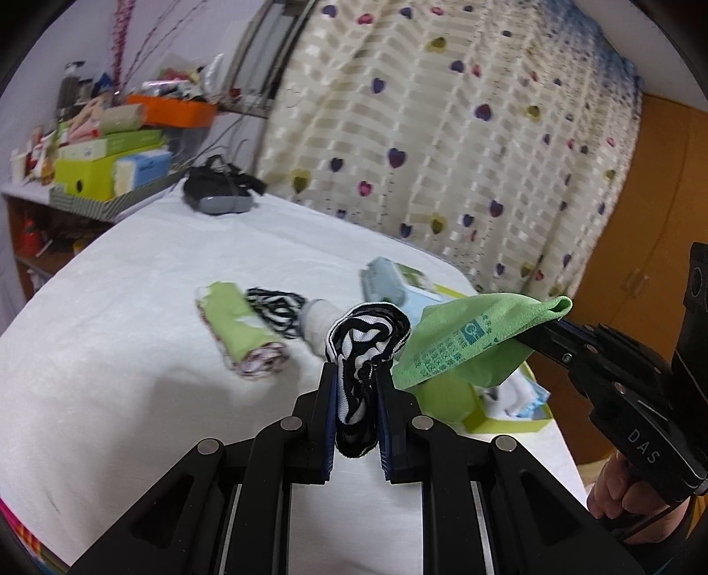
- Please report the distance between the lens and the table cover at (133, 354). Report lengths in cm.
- approx. 18.3 cm
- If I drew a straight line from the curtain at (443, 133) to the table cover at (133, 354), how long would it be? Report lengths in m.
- approx. 0.849 m
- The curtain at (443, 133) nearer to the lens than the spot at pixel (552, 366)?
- yes
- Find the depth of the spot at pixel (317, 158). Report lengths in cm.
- approx. 68.5 cm
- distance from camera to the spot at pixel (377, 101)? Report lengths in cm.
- approx. 62.1 cm
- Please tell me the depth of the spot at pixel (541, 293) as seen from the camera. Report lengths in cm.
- approx. 94.9 cm
